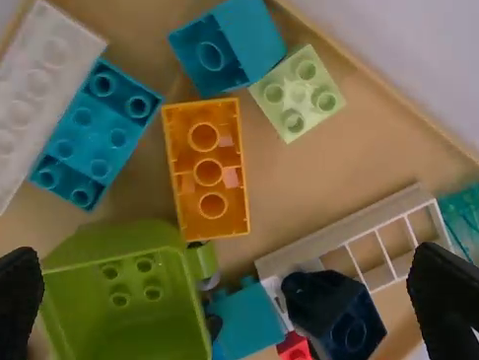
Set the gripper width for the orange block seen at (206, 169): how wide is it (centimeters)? 3.2 cm
